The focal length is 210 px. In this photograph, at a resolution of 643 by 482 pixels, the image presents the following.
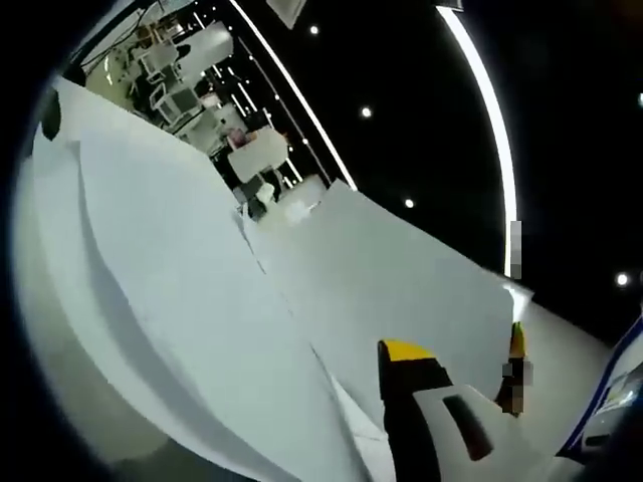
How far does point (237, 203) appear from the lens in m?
0.866
